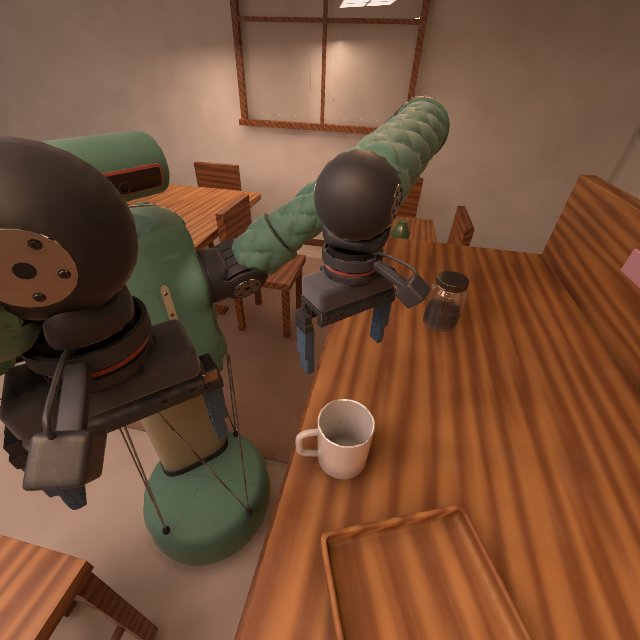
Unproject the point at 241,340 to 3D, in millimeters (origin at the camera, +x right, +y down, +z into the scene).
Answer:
(-584, 153, 2453)

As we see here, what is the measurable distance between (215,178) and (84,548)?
2810 mm

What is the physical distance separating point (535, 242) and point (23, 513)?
168.04 inches

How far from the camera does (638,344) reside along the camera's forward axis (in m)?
0.74

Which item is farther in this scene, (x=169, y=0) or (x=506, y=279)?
(x=169, y=0)

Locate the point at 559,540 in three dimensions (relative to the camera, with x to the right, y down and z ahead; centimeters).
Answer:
(35.2, 32.4, 48.5)

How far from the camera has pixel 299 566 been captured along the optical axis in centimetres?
45.0

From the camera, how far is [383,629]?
39.6 cm

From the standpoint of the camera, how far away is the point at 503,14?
2.41 meters

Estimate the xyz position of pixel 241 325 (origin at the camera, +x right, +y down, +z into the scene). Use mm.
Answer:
(-597, 42, 2508)

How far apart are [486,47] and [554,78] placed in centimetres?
58.3

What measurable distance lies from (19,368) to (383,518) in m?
0.49

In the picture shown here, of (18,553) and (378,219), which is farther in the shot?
(18,553)

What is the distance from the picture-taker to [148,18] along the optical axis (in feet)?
9.43

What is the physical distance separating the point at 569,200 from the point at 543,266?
0.744 ft

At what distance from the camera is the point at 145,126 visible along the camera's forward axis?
11.238ft

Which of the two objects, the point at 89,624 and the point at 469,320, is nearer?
the point at 469,320

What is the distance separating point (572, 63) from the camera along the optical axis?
248.8 cm

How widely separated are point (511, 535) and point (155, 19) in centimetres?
414.7

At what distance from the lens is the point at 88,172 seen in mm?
158

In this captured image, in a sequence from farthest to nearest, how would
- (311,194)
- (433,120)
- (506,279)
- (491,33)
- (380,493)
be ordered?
(491,33) > (506,279) > (311,194) > (380,493) > (433,120)

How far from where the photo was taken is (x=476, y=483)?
54.8 cm

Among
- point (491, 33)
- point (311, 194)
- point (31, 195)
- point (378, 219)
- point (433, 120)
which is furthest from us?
point (491, 33)
